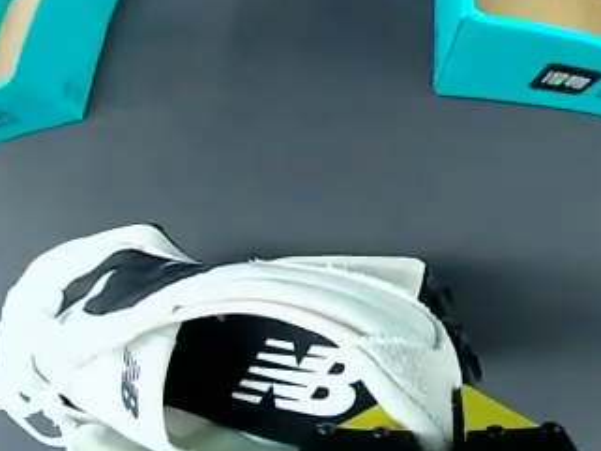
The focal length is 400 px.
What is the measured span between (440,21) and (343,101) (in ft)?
0.40

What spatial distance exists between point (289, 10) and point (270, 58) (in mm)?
63

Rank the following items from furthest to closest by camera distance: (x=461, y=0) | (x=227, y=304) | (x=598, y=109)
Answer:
(x=598, y=109), (x=461, y=0), (x=227, y=304)

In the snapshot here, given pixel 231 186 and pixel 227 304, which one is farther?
pixel 231 186

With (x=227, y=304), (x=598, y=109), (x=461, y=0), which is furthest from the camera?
(x=598, y=109)

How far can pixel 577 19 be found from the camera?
0.33m

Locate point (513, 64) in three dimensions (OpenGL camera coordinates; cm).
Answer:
(16.3, 13.6, -26.6)

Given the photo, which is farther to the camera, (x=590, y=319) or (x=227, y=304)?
(x=590, y=319)

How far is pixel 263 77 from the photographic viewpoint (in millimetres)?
391

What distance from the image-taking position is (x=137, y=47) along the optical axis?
1.405 feet

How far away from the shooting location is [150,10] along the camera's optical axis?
0.43 metres

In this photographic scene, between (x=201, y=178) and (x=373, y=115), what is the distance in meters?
0.18

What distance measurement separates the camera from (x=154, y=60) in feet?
1.38

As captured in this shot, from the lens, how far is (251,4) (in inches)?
15.85

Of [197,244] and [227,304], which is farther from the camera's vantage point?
[197,244]

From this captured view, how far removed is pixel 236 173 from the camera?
1.276ft

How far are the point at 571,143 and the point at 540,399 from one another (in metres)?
0.28

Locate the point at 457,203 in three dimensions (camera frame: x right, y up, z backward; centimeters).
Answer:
(14.5, 2.2, -34.6)

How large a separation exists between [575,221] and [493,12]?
9.73 inches

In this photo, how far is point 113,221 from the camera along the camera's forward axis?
1.366 feet

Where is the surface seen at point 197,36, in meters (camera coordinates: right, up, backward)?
(-0.135, 0.211, -0.412)

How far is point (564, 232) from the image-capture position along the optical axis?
323 millimetres

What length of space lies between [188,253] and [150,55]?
238mm
